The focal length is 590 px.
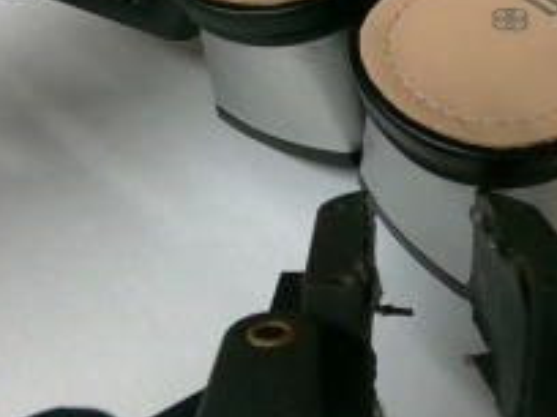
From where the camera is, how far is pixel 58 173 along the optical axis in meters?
0.198

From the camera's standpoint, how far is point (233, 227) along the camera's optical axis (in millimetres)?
170

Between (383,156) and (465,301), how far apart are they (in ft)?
0.138

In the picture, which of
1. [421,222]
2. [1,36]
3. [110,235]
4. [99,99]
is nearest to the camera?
[421,222]

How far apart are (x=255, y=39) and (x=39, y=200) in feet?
0.324

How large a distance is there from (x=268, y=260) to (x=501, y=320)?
88mm

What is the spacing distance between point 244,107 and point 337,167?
0.102ft

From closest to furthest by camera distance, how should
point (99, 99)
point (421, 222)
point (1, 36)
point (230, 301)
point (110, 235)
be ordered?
point (421, 222)
point (230, 301)
point (110, 235)
point (99, 99)
point (1, 36)

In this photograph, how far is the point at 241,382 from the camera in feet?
0.219

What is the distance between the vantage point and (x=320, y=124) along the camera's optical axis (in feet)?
0.496

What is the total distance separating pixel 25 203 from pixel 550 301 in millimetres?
169

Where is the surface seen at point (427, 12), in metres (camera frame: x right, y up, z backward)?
(0.030, 0.040, -0.117)

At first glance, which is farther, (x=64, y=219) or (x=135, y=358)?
(x=64, y=219)

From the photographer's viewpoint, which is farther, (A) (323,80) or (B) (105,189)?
(B) (105,189)

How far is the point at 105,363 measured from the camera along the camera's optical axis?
0.162 m

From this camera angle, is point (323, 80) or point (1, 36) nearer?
point (323, 80)

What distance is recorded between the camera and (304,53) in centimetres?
13.4

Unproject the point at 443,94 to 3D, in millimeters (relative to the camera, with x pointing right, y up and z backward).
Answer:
(30, 21, -105)

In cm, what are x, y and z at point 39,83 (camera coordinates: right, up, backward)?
(-8.2, 4.4, -22.0)

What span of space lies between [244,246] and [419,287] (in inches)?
1.95

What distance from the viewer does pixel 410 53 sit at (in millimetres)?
112

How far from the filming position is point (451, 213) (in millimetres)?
111

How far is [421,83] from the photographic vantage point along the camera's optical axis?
0.352ft
